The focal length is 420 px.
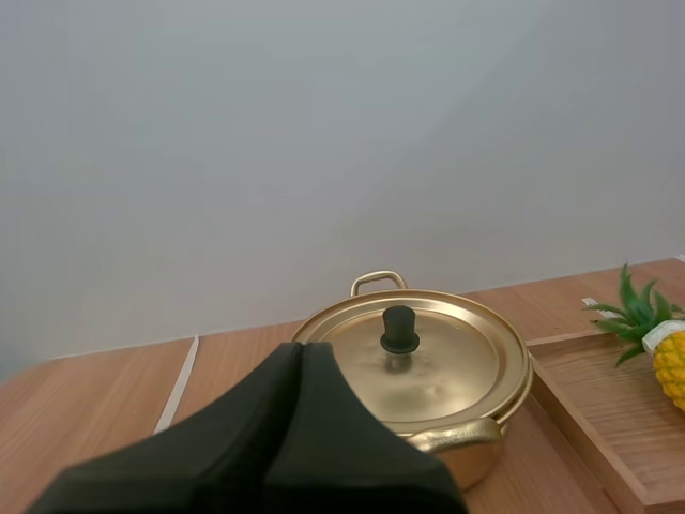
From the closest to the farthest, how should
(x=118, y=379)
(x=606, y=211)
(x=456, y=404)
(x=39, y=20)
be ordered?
(x=456, y=404) → (x=39, y=20) → (x=118, y=379) → (x=606, y=211)

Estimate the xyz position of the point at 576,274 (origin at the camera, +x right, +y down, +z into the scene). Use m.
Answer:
(0.288, 0.024, 0.527)

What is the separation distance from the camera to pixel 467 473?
25.4cm

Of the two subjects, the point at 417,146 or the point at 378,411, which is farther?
the point at 417,146

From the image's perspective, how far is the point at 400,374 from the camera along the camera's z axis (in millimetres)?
273

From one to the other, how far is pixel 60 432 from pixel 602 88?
64.4cm

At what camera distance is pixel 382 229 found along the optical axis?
483mm

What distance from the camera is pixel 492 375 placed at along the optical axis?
0.883ft

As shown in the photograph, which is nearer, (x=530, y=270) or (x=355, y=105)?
(x=355, y=105)

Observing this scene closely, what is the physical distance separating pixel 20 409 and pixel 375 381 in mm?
389

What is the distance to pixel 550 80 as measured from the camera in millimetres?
438

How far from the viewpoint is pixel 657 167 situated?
488mm

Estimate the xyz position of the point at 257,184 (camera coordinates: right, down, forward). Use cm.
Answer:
(-10.0, -7.7, 44.9)

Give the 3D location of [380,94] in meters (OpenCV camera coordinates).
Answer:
(0.031, -0.165, 0.426)

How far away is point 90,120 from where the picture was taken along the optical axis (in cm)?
40.8

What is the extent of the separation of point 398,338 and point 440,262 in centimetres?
23.3

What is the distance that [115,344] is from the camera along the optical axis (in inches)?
19.95

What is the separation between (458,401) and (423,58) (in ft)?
1.091

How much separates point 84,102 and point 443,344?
40.3cm

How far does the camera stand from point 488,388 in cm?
25.8

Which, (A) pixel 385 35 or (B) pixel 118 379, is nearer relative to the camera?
(A) pixel 385 35

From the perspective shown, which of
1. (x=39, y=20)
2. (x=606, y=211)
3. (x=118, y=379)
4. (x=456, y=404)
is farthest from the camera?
(x=606, y=211)

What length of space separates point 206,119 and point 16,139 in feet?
0.614
